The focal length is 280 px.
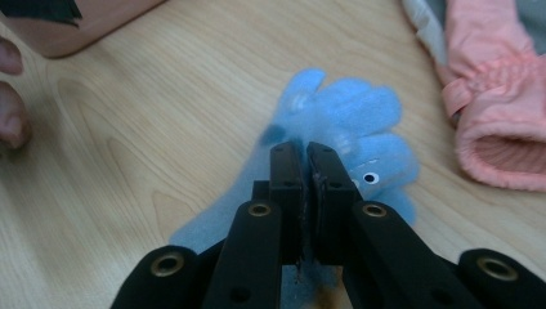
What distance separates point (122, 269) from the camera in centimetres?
15.0

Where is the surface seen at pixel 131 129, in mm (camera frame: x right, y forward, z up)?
(-100, 199, 18)

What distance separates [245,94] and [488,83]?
15.0 cm

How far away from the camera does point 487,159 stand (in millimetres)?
144

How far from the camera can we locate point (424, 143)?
175 millimetres

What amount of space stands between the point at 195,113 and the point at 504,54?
0.637 feet

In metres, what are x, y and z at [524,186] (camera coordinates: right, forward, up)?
(0.132, 0.145, -0.017)

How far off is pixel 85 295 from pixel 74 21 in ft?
0.509

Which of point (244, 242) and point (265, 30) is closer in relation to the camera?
point (244, 242)

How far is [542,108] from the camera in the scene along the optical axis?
12.8 centimetres

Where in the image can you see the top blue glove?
(348, 138)

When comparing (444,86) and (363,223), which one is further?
(444,86)

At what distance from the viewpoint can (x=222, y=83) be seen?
21.6cm

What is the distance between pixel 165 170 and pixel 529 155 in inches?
7.99

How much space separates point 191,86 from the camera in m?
0.216

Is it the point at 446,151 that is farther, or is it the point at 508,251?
the point at 446,151

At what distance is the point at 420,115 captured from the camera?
18.7 cm

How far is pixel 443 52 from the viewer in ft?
0.608
